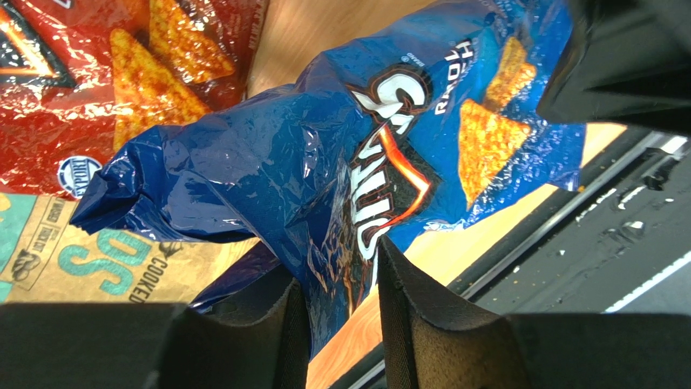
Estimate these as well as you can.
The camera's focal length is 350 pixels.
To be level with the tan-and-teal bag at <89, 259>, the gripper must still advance 5.1 cm.
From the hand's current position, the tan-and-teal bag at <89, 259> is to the left.
